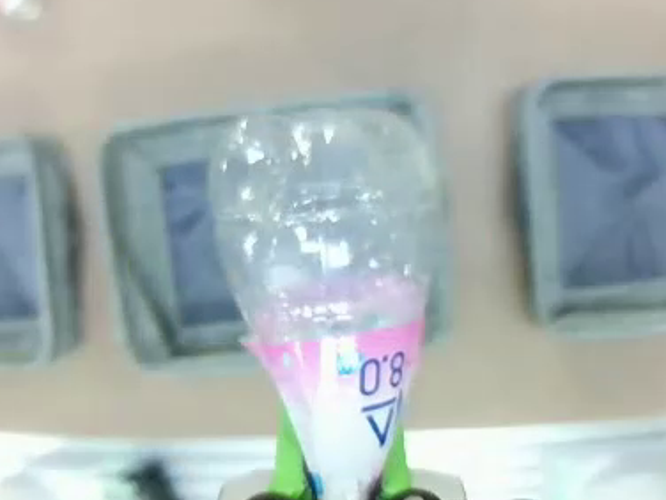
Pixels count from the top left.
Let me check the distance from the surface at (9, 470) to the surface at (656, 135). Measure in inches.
36.0 inches
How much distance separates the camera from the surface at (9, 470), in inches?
31.9 inches
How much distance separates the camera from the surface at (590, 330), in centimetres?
51.9 centimetres
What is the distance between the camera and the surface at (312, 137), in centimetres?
11.3 centimetres
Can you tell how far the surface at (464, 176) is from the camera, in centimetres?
59.3 centimetres
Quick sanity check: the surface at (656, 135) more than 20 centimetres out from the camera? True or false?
true
